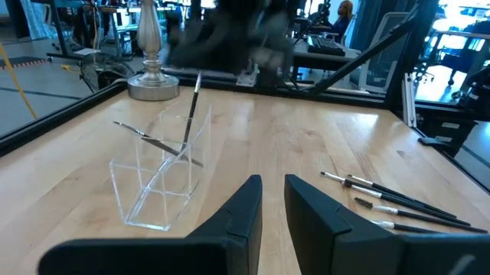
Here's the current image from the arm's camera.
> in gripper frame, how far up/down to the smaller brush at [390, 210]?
5.5in down.
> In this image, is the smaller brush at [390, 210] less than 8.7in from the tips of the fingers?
Nope.
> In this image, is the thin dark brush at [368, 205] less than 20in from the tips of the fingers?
Yep.
